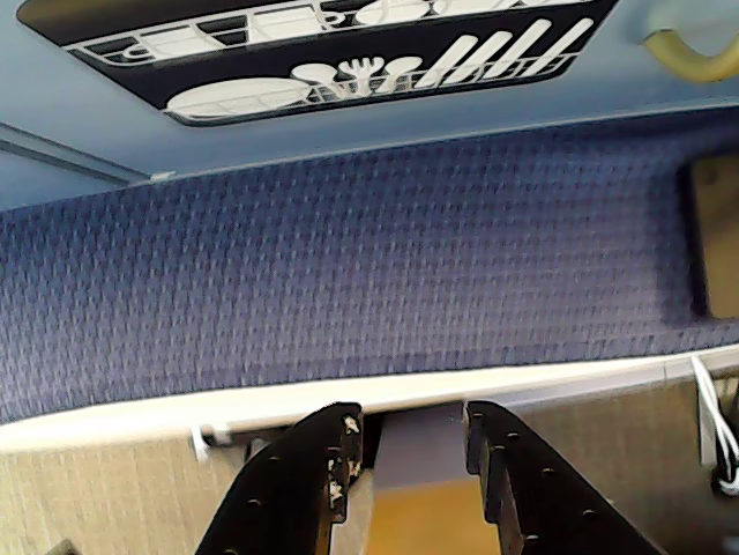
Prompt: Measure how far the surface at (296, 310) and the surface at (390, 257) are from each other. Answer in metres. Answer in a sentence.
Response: From the surface at (296, 310) to the surface at (390, 257) it is 0.03 metres.

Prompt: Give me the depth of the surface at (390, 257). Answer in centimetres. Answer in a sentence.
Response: The surface at (390, 257) appears at a camera distance of 23 centimetres.

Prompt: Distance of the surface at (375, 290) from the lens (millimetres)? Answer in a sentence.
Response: The estimated depth of the surface at (375, 290) from the camera is 236 millimetres.

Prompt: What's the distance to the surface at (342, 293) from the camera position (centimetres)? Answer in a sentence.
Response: Relative to the camera, the surface at (342, 293) sits at a depth of 24 centimetres.

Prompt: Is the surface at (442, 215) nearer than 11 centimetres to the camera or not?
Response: no

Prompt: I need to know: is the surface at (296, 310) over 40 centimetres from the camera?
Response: no

